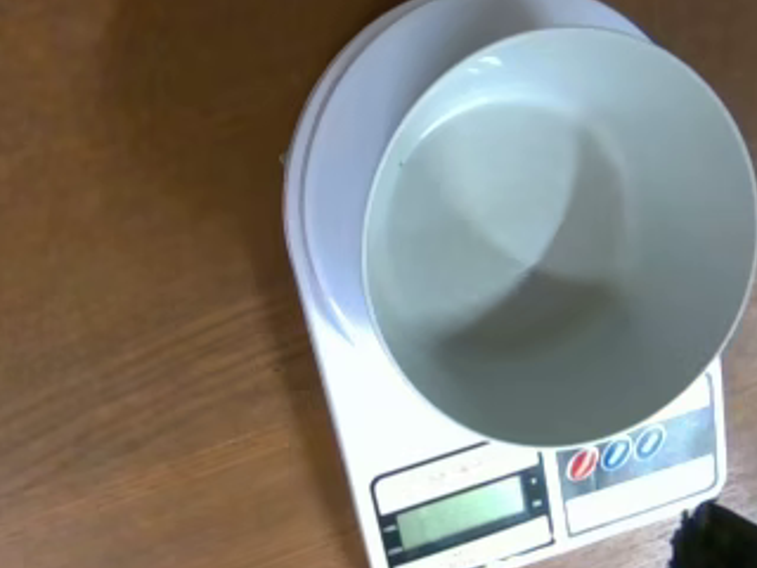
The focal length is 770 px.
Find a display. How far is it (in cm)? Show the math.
Position in the image: (493, 502)
Edges: (401, 533), (520, 493)
Span in the image = sqrt((520 - 401)**2 + (533 - 493)**2) = 126 px
Physical span ~ 4.9 cm
Depth = focal length * physical span / span in the image = 770 * 4.9 / 126 = 29.9 cm
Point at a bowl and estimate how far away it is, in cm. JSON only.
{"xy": [559, 223], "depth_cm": 26.1}
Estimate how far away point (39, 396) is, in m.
0.282
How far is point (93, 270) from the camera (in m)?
0.279
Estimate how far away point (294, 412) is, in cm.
29.9
